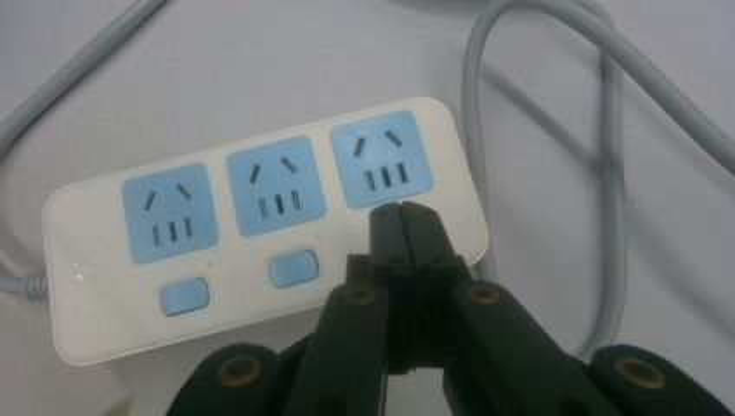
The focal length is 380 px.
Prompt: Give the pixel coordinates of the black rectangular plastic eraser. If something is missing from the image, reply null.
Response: null

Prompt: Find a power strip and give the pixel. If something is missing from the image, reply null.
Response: (260, 226)

